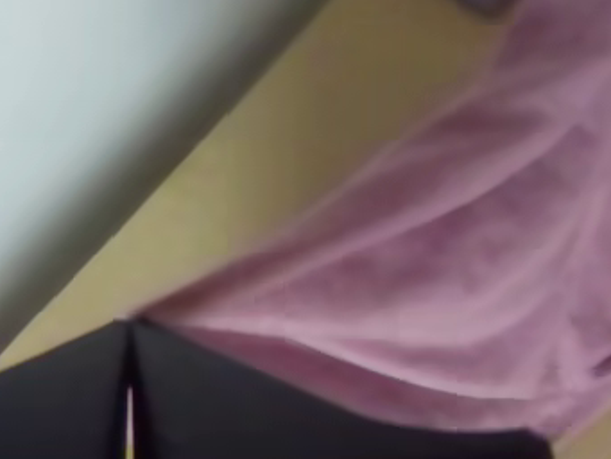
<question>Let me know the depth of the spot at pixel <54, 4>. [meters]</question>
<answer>0.590 m</answer>
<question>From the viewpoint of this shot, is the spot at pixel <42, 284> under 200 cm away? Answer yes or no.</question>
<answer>Yes</answer>
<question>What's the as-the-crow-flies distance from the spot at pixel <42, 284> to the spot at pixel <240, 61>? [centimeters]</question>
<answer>41.1 cm</answer>
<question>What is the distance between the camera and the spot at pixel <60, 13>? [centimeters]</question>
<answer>60.1 cm</answer>
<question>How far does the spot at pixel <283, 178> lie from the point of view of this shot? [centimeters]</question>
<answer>54.0 cm</answer>
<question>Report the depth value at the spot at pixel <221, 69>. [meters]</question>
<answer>0.819 m</answer>
